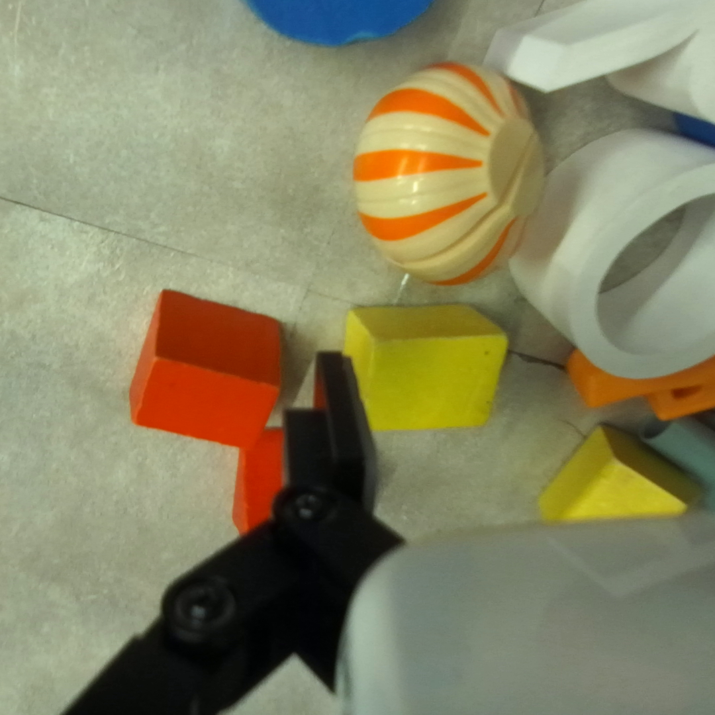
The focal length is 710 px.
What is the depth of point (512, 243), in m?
0.18
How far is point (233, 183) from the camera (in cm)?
20.9
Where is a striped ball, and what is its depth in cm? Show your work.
Position in the image: (430, 173)
Endpoints: (414, 277), (480, 67)
Span in pixels = √((480 − 414)² + (277 − 67)²) = 220 px
True span ≈ 5.3 cm
Depth = focal length × true span / span in pixels = 710 × 5.3 / 220 = 17.1 cm
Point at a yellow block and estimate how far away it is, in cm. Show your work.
Position in the image: (424, 368)
Endpoints: (424, 306), (427, 428)
Span in pixels = √((427 − 424)² + (428 − 306)²) = 122 px
True span ≈ 3.8 cm
Depth = focal length × true span / span in pixels = 710 × 3.8 / 122 = 22.1 cm
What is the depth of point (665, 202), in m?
0.18
